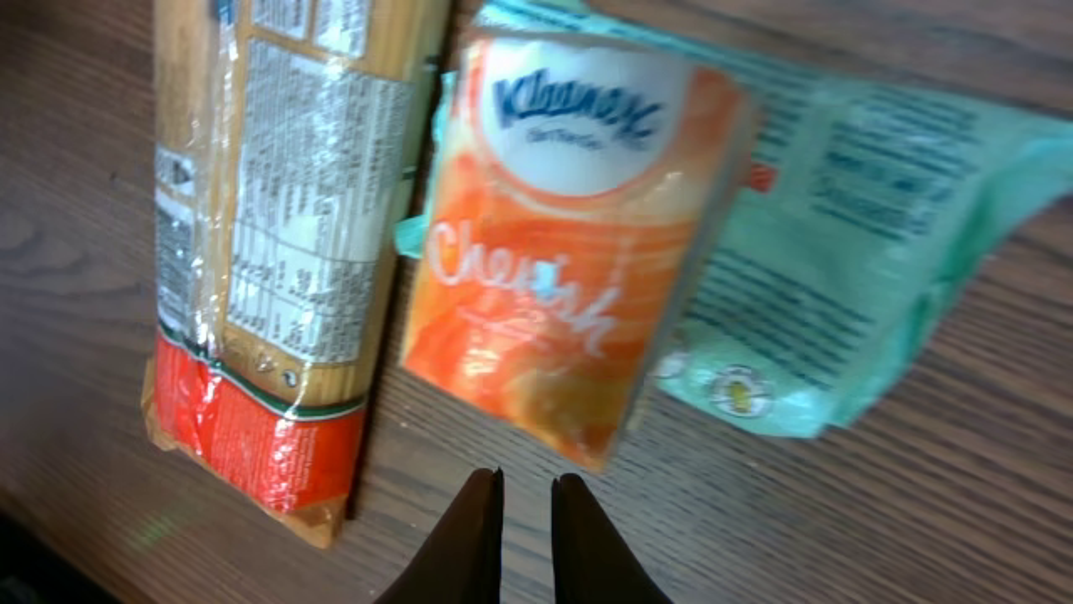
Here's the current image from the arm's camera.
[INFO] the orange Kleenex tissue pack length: 7.2 cm
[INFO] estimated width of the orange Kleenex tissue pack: 5.1 cm
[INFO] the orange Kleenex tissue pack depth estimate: 8.8 cm
